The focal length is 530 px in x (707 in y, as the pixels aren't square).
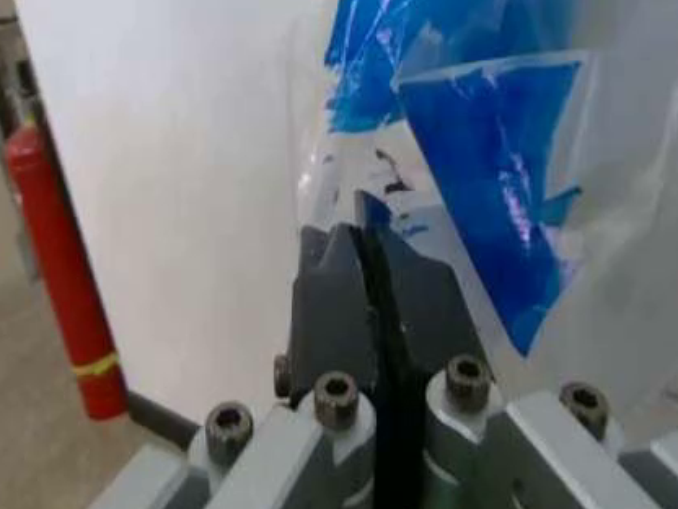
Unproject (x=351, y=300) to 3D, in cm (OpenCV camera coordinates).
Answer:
(0.2, 0.7, 11.2)

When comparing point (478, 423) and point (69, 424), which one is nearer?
point (478, 423)

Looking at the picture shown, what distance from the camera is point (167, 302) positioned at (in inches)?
30.17

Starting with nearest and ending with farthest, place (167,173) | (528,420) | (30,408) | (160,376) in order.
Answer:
(528,420)
(167,173)
(160,376)
(30,408)

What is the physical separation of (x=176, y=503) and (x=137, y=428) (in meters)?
0.969

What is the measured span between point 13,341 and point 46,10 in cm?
89.6

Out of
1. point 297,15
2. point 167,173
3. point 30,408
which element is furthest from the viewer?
point 30,408

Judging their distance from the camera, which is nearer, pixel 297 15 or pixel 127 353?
pixel 297 15

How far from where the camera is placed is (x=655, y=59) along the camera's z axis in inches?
12.85

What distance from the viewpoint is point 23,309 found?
60.44 inches

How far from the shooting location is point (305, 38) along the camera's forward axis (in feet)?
1.507

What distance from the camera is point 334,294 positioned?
11.3cm

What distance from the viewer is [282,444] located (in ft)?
0.242

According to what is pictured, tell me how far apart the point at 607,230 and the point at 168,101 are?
47.6 centimetres

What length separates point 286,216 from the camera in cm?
56.5

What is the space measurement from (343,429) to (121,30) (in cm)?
65.3

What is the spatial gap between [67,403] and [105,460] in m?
0.238

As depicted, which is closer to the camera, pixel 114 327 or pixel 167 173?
pixel 167 173

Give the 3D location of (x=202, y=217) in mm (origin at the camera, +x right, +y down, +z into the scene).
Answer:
(-169, -34, 650)

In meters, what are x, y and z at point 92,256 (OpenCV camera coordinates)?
(-0.417, 0.003, 0.872)

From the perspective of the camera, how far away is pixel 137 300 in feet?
2.705

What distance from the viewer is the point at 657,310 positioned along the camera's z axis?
0.369 meters

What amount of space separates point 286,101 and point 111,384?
0.657 metres
